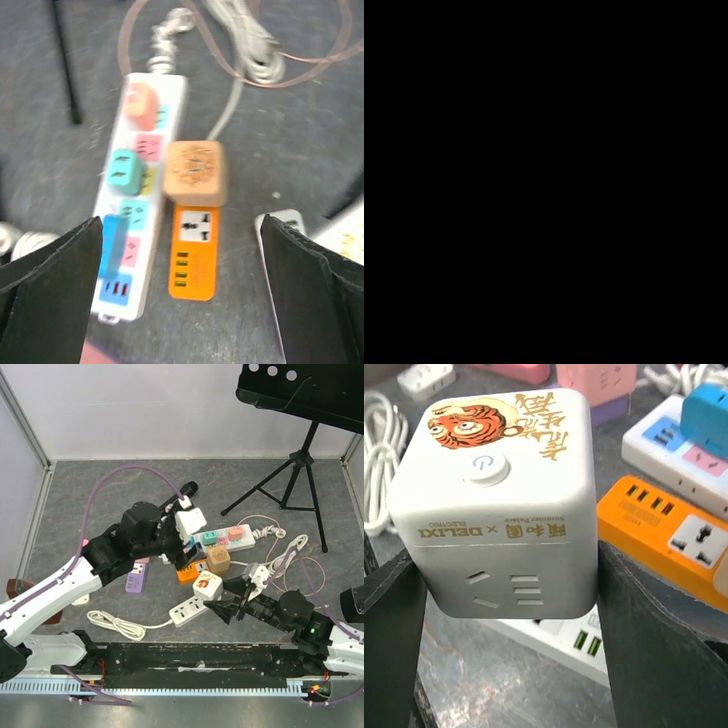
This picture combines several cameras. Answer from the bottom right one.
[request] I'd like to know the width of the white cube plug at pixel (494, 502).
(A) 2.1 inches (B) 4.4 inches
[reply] (A)
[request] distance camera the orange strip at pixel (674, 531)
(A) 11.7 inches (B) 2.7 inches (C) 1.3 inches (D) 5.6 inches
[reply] (A)
